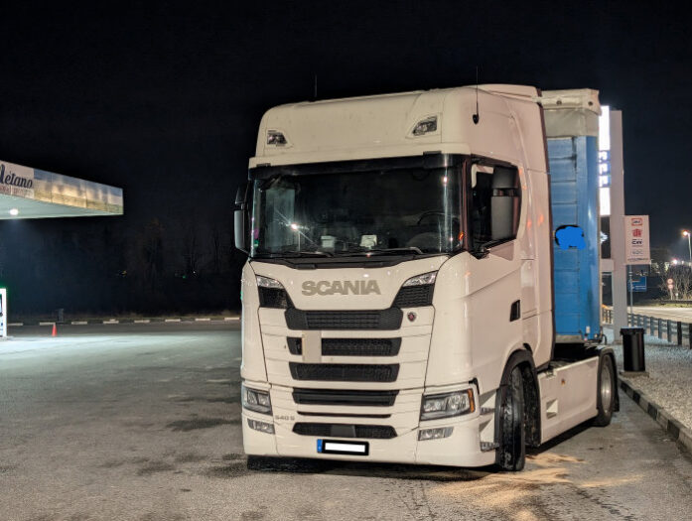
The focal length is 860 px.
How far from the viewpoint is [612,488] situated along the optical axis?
7.30m

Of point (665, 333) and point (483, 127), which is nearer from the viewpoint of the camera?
point (483, 127)

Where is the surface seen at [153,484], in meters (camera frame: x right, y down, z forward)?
(-1.73, 2.02, 7.70)

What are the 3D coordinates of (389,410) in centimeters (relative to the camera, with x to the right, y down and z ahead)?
(36, 124, 706)

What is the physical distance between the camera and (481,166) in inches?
295

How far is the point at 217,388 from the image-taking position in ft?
50.5

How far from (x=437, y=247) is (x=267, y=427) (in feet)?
7.14

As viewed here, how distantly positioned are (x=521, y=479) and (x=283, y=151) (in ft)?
12.1

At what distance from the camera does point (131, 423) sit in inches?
453

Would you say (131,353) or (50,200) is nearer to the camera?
(131,353)

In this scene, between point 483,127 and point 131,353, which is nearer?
point 483,127

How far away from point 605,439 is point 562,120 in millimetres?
3718

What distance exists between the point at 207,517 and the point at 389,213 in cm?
289

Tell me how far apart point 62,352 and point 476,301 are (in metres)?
20.3

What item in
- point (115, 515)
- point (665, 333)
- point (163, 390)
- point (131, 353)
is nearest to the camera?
point (115, 515)

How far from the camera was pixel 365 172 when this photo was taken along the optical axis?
7.60m

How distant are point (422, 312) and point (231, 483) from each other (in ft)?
7.88

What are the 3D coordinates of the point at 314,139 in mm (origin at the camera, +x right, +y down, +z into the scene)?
(-292, -1113, 7859)

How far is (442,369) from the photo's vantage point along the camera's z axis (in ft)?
22.8

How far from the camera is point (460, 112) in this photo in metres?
7.43

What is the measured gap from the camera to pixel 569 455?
8883mm

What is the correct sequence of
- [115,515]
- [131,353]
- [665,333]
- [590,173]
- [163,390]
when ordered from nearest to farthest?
[115,515]
[590,173]
[163,390]
[131,353]
[665,333]

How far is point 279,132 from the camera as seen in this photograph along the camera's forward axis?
26.3ft
